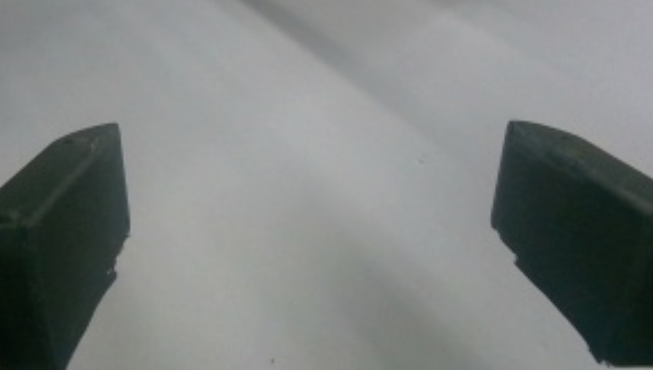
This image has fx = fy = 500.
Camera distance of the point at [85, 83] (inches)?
About 8.0 inches.
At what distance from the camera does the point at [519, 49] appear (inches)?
That's 7.9 inches.
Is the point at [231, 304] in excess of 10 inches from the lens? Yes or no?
no
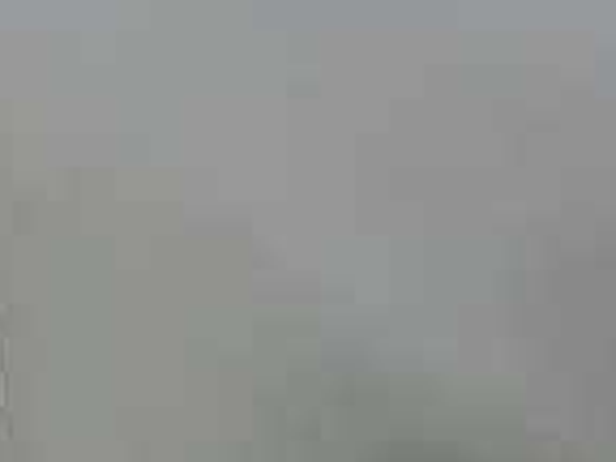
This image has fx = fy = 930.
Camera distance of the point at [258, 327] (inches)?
About 6.7 inches.
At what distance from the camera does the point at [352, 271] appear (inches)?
That's 6.9 inches.
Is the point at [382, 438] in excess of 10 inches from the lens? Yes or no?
no
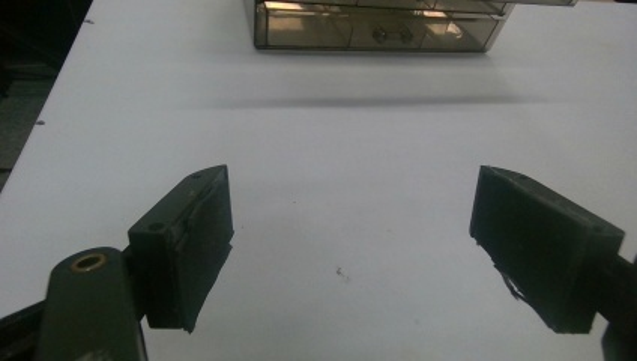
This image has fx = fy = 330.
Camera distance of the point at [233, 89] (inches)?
About 9.3 inches.
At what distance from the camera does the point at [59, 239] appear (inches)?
That's 5.7 inches.
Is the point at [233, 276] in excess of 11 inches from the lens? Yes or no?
no
